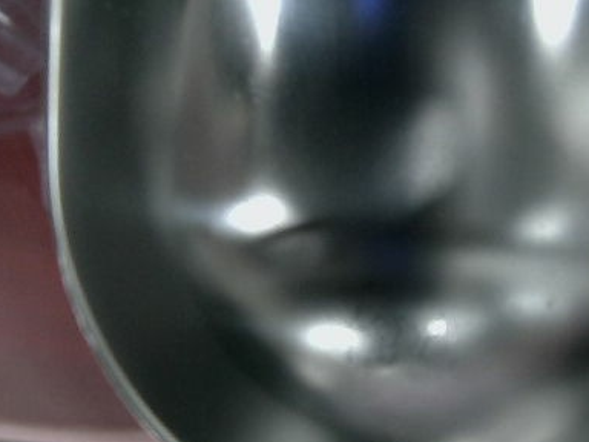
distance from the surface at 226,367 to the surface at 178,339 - 0.3 inches
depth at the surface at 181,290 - 4.4 inches
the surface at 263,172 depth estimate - 4.5 inches
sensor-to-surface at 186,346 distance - 4.3 inches
